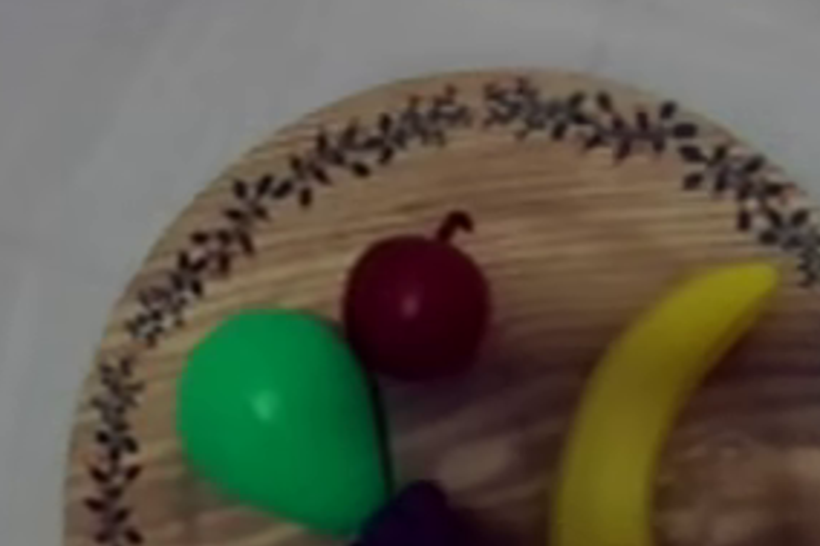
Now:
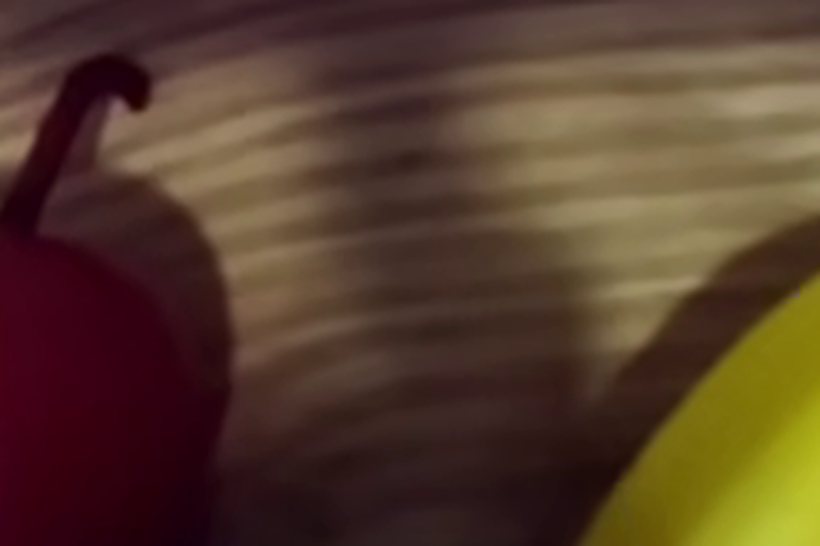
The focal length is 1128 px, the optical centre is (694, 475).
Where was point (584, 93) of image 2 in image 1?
[615, 238]
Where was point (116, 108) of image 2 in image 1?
[459, 230]
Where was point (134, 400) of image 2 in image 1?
[474, 292]
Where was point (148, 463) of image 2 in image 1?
[473, 314]
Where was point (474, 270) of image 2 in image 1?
[576, 292]
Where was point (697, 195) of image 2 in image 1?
[649, 270]
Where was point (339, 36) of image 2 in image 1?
[538, 215]
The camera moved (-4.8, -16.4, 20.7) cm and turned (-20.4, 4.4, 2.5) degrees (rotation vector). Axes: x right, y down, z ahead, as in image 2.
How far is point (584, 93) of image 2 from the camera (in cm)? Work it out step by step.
Match in image 1: (615, 238)
Lens distortion: too large to triangulate
Depth ≈ 11.5 cm
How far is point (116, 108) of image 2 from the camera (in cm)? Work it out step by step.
Match in image 1: (459, 230)
Lens distortion: too large to triangulate
Depth ≈ 11.2 cm
